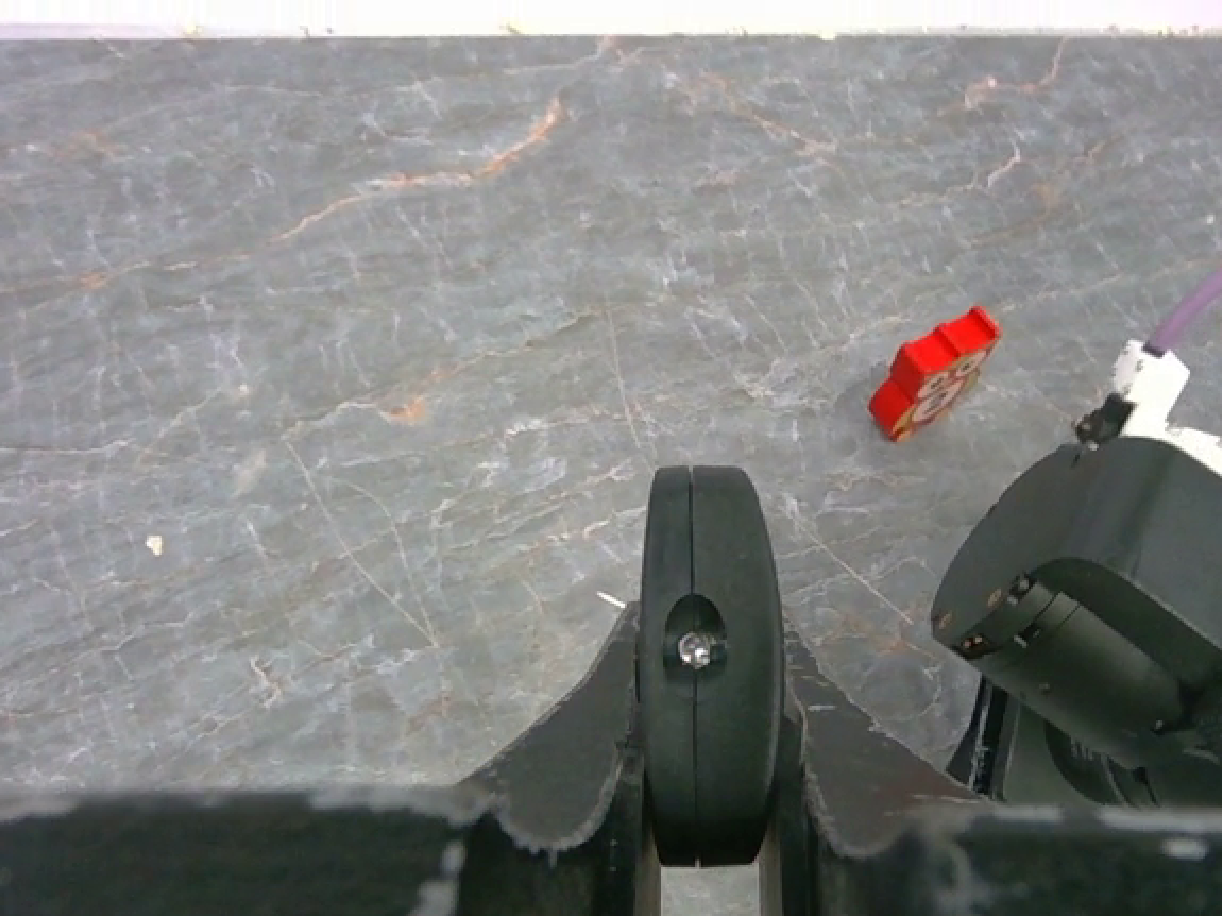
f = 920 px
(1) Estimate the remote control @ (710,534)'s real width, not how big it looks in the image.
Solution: Around 1.4 centimetres
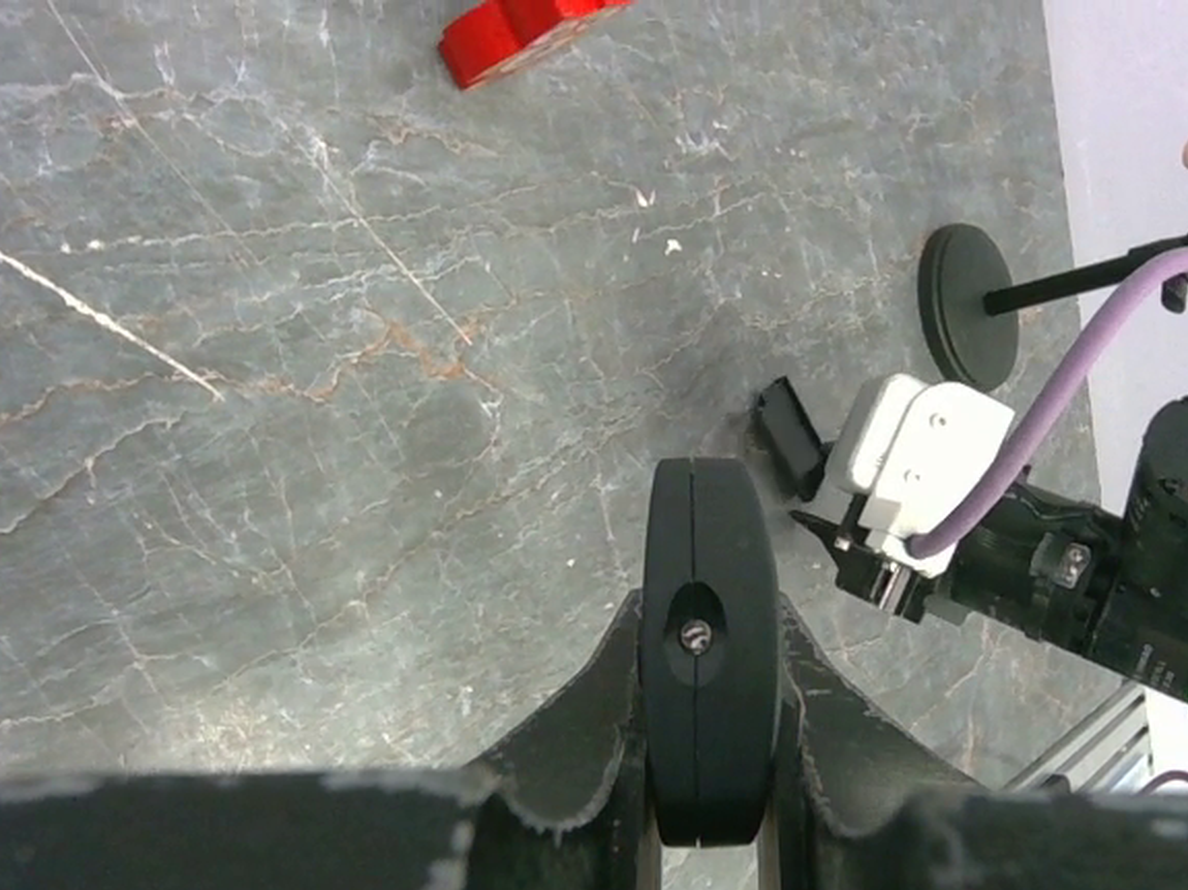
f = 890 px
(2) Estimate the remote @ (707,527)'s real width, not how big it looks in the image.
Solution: Around 1.4 centimetres
